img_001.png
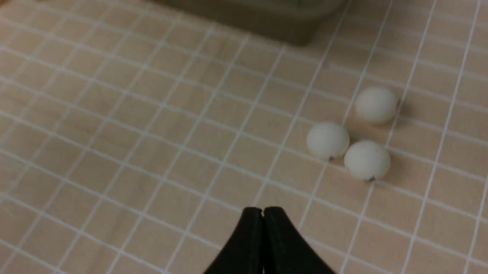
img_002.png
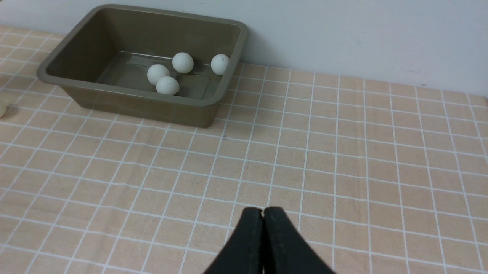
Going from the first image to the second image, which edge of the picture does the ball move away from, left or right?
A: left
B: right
B

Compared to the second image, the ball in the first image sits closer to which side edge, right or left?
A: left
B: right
B

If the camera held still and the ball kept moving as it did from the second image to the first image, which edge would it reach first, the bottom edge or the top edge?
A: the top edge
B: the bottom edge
B

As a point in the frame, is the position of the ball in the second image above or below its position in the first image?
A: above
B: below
A

